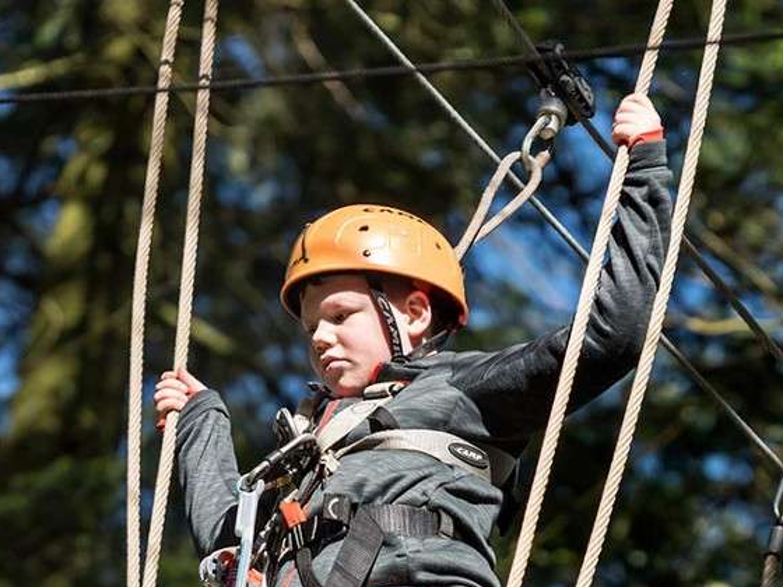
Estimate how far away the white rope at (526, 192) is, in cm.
907.0
